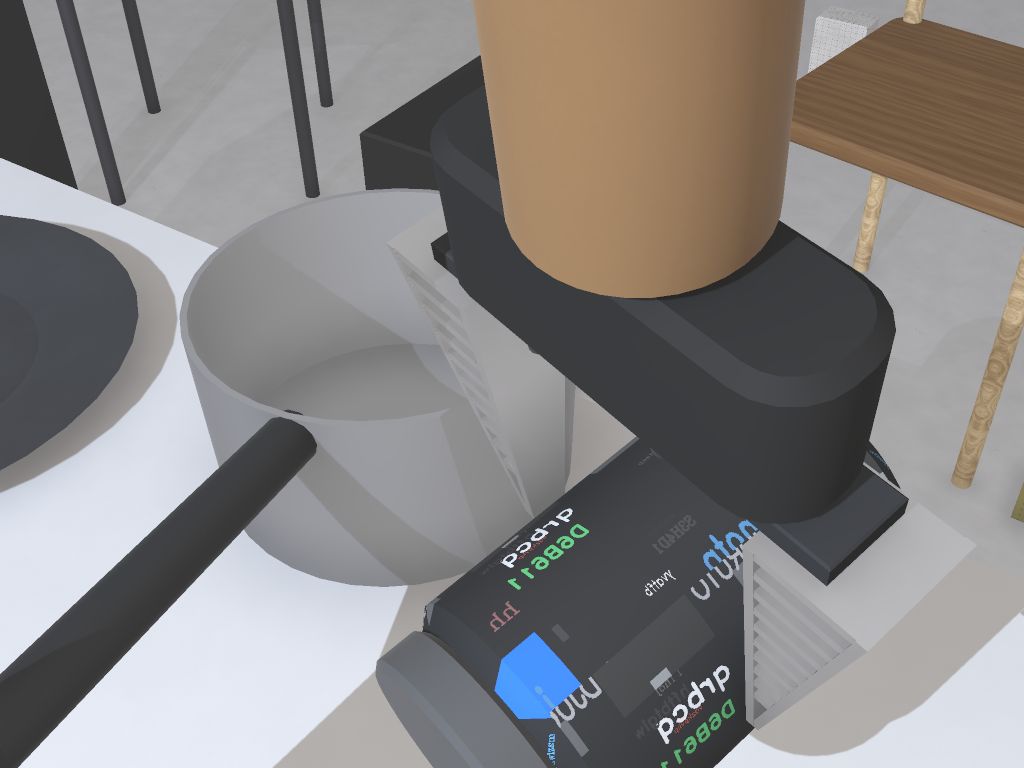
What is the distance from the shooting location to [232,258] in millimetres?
541

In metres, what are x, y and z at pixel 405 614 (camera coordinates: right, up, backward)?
(-0.044, -0.096, -0.494)

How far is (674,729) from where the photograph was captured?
10.71 inches

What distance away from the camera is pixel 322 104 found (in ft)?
8.576

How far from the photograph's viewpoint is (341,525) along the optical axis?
481 millimetres

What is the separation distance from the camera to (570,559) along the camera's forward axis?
283 mm

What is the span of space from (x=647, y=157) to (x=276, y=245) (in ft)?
1.400

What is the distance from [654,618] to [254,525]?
0.924ft

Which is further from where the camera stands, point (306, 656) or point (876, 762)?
point (306, 656)

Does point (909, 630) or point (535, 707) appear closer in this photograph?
point (535, 707)

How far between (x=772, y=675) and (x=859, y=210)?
2.139 metres

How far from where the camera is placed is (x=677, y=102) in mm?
150

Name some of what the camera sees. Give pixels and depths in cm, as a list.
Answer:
- pot [356,485]: 46.4 cm

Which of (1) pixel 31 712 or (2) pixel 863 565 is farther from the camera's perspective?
(1) pixel 31 712

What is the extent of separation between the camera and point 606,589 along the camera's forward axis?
27.6 cm

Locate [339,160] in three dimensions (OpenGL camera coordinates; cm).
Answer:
(-35.4, 45.9, -243.7)

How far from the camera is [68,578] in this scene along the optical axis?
20.17 inches

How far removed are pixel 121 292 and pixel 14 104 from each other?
1.586 m
